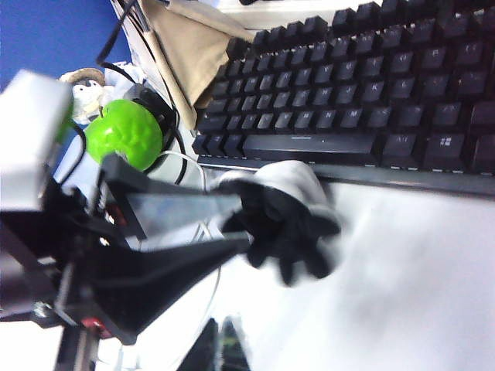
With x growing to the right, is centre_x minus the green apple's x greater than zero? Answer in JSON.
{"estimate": "yes"}
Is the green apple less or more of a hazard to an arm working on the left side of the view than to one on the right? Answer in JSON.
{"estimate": "more"}
